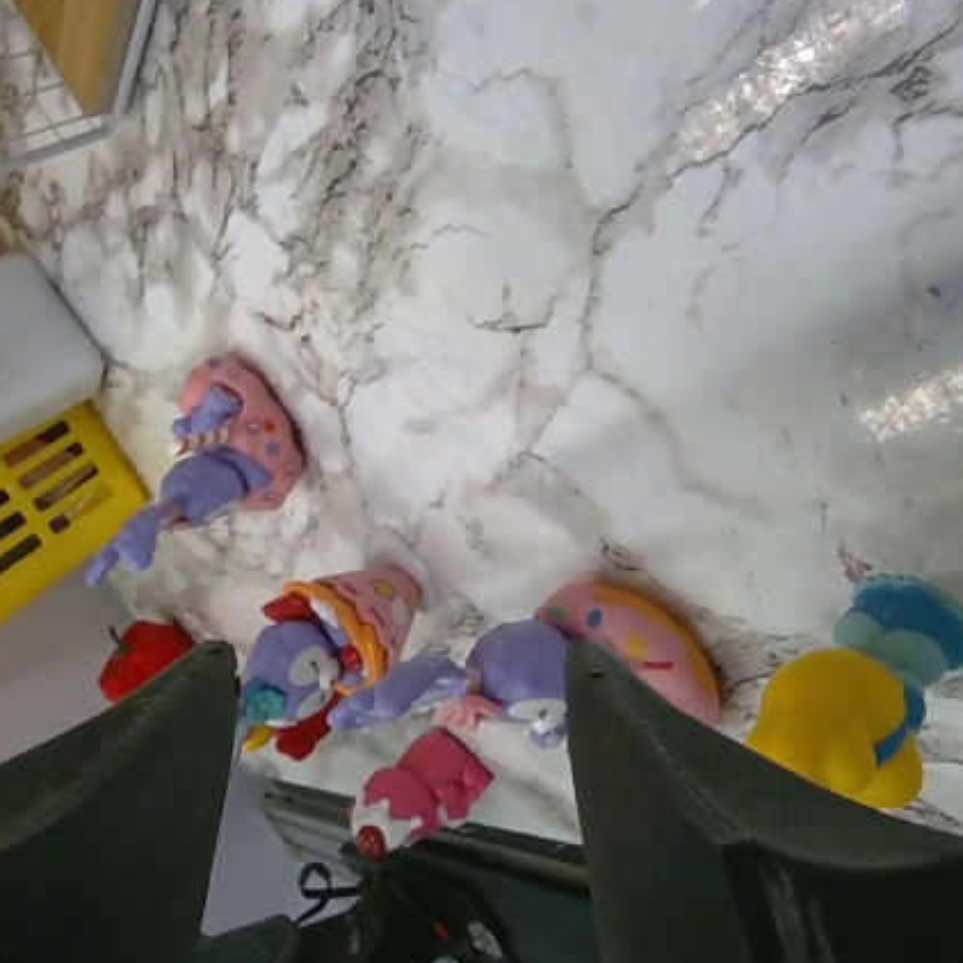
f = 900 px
Q1. How much do the fingers need to go left or right to get in line with the yellow doll seen at [852, 706]?
[1] 8.0 cm right [2] 8.0 cm left
A1. 1

Q2. my fingertips and the pink-red toy seen at [425, 790]: how far apart?
[1] 14.2 cm [2] 47.3 cm [3] 25.9 cm
A2. 3

Q3. Say the depth of the yellow doll seen at [852, 706].
[1] 8.7 cm [2] 15.8 cm [3] 28.8 cm
A3. 2

